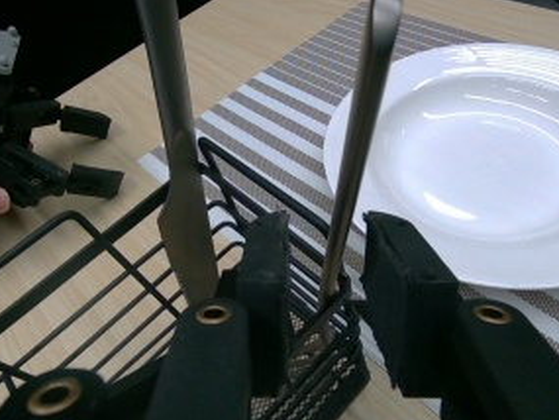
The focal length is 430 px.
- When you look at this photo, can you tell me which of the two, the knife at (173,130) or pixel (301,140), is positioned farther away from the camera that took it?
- Pixel (301,140).
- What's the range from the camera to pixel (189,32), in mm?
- 500 mm.
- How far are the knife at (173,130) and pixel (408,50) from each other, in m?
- 0.321 m.
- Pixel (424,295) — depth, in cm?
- 7.3 cm.
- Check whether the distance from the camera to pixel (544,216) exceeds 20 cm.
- Yes.
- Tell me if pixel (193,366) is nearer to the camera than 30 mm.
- No.
